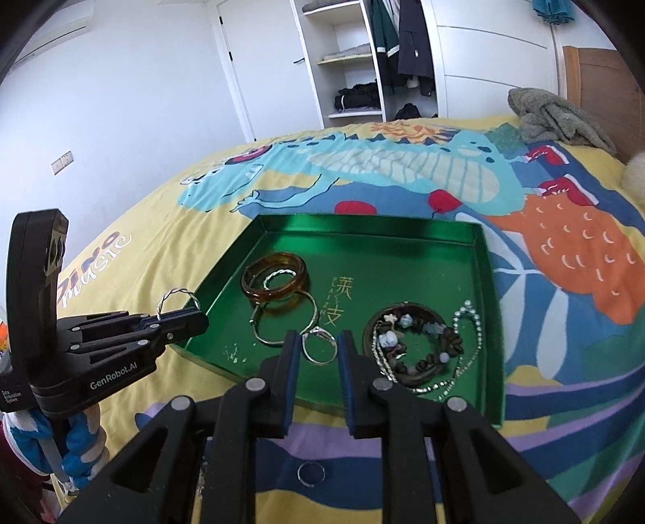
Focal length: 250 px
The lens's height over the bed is 19 centimetres.
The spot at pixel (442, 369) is 0 centimetres above the bed.
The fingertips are 8 centimetres off the bed.
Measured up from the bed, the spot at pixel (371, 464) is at 0 centimetres.
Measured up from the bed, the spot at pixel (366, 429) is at 11 centimetres.
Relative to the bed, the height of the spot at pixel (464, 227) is 2 centimetres.
